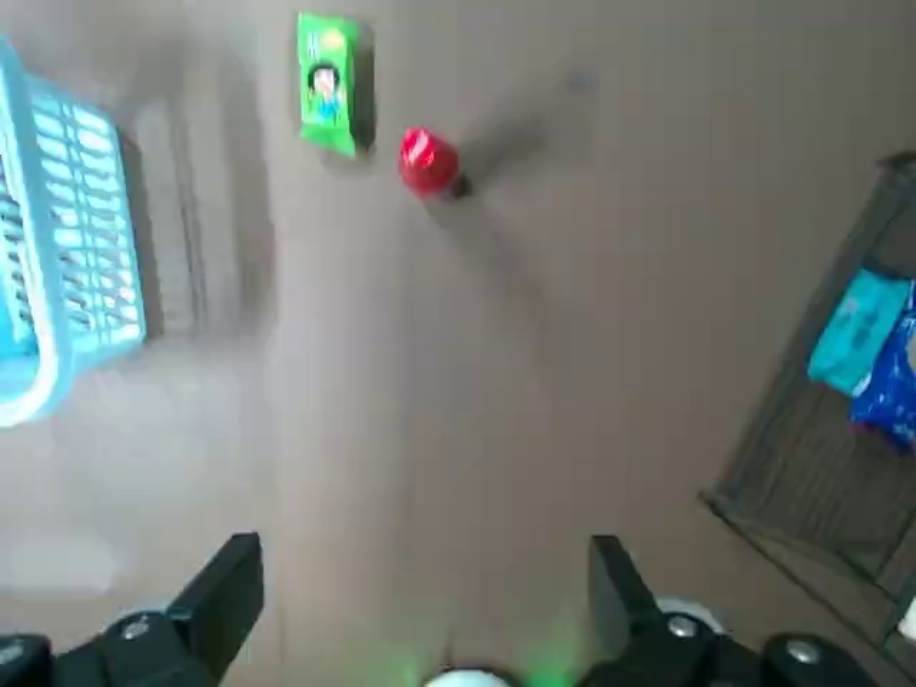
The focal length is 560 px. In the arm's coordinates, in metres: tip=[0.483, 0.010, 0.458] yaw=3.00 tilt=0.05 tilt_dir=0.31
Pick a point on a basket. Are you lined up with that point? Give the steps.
Basket: pixel (59, 314)
Where the gripper would land: (471, 339)
Offset right in the image: about -0.325 m
Offset up in the image: about 0.043 m
Image right, in the arm's axes = (cos(yaw), sin(yaw)) = (cos(3.00), sin(3.00)) = (-0.990, 0.141)
Image up, in the arm's axes = (-sin(yaw), cos(yaw)) = (-0.141, -0.990)
Move = offset right * image right + offset up * image up = -0.325 * (-0.990, 0.141) + 0.043 * (-0.141, -0.990) = (0.316, -0.088) m
New position = tip + move = (0.483, 0.010) + (0.316, -0.088) = (0.799, -0.078) m
Distance to move = sqrt(0.316^2 + (-0.088)^2) = 0.328 m
Lined up (within 0.02 m)? 0.328 >= 0.02, so no
